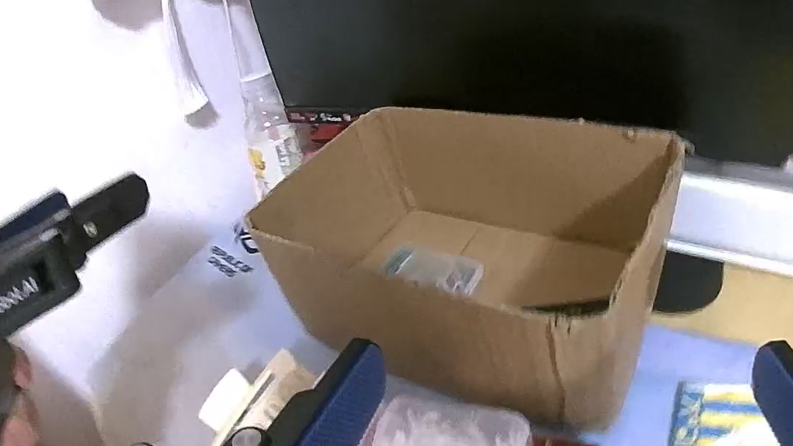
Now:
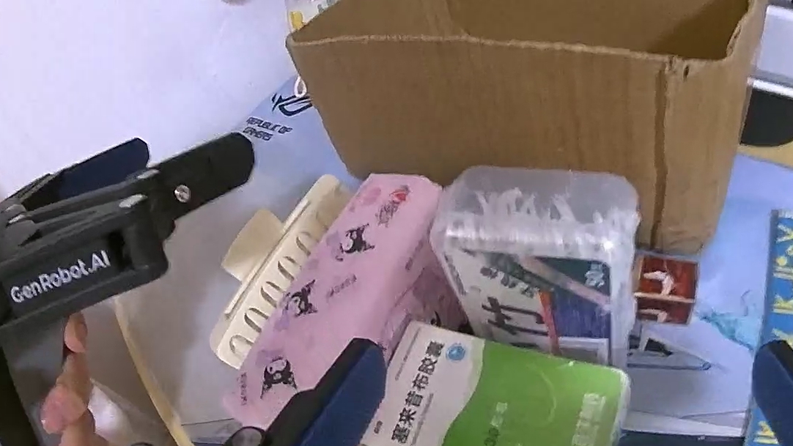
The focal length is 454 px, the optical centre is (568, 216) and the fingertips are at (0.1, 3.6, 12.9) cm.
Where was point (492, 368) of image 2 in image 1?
out of view
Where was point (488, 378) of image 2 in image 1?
out of view
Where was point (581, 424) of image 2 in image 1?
out of view
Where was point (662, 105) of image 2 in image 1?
[553, 349]
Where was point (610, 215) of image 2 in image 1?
[508, 439]
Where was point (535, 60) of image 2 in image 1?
[452, 305]
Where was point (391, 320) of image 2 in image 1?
out of view
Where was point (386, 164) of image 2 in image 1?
[337, 335]
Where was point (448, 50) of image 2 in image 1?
[388, 283]
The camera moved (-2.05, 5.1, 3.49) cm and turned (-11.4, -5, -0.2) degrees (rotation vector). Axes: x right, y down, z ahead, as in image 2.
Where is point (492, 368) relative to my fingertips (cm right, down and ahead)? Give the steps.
Match in image 1: out of view, so can't triangulate
Depth: about 13.0 cm
Right of the camera: about -2.3 cm
Down from the camera: about 4.6 cm
Offset = (right, down, depth) - fingertips = (-2.3, 4.6, 13.0) - (0.1, 3.6, 12.9) = (-2.4, 1.0, 0.1) cm
Between the fingers? maybe
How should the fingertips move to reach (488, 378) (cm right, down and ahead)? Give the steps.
Match in image 1: out of view, so can't triangulate
Depth: about 12.8 cm
Right of the camera: about -2.4 cm
Down from the camera: about 4.8 cm
Offset = (right, down, depth) - fingertips = (-2.4, 4.8, 12.8) - (0.1, 3.6, 12.9) = (-2.5, 1.2, -0.1) cm
Between the fingers? maybe
